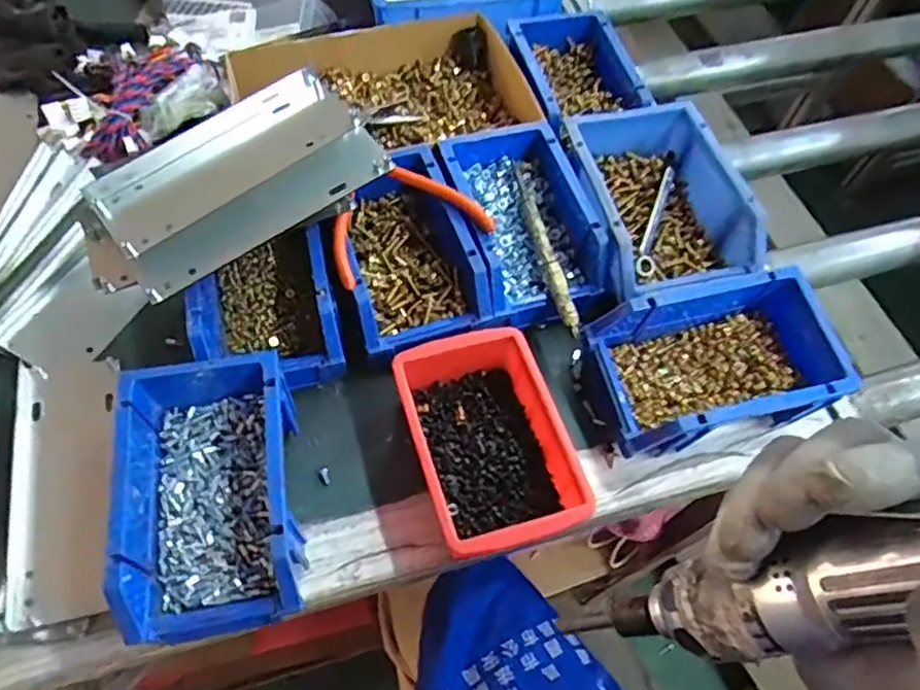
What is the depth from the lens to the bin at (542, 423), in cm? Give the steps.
Edges: (460, 334), (527, 544)
Actual size across the view ≈ 15.5 cm
Apparent size = sqrt((527 - 460)^2 + (544 - 334)^2) = 220 px
Focal length ≈ 620 px
Depth = focal length * actual size / apparent size = 620 * 15.5 / 220 = 43.7 cm
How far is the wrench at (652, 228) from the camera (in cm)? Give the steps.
Edges: (666, 166), (643, 279)
Actual size across the view ≈ 9.9 cm
Apparent size = sqrt((666 - 643)^2 + (279 - 166)^2) = 115 px
Depth = focal length * actual size / apparent size = 620 * 9.9 / 115 = 53.4 cm
